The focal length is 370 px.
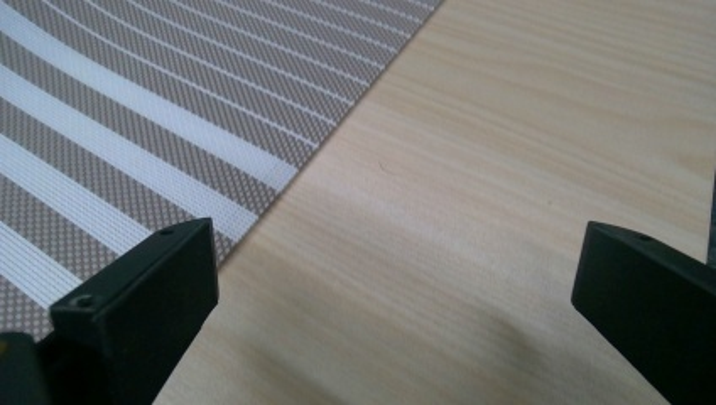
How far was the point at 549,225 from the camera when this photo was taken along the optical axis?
130mm

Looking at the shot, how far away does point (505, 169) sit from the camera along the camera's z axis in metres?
0.141

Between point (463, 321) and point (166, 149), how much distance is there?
0.127m

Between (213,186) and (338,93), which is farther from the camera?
(338,93)

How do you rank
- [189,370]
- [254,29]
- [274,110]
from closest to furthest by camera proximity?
1. [189,370]
2. [274,110]
3. [254,29]

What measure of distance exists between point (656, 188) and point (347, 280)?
0.122 meters

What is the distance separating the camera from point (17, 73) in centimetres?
16.2

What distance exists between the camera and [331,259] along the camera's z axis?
4.85 inches

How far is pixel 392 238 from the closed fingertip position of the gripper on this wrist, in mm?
16

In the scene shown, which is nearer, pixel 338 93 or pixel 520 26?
pixel 338 93

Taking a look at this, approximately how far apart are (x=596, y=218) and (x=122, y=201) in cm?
17.2

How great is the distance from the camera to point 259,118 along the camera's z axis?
0.152m

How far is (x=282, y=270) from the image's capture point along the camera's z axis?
12.1cm

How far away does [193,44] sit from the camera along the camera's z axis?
17.4 centimetres

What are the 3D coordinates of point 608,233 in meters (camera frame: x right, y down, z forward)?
(0.055, 0.007, 0.079)

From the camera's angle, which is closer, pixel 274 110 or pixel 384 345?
pixel 384 345

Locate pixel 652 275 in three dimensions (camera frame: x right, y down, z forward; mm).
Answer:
(57, 14, 70)

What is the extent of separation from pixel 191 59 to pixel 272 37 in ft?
0.128

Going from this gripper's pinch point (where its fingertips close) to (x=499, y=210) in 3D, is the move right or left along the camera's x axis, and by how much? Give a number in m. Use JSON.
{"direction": "right", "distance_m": 0.043}

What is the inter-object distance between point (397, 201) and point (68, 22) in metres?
0.186

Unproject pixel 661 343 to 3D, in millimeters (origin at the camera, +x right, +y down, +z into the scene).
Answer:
(58, 27, 69)

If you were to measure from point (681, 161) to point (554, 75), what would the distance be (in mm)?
61

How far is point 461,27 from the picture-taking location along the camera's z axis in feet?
0.596

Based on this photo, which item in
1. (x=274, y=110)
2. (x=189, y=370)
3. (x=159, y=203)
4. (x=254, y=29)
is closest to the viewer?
(x=189, y=370)

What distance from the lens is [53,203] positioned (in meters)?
0.132

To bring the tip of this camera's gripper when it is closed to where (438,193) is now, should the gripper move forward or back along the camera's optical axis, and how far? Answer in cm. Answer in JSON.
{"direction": "forward", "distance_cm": 2.4}

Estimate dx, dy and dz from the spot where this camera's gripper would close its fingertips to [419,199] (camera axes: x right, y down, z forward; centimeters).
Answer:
(1.4, -1.0, 2.2)
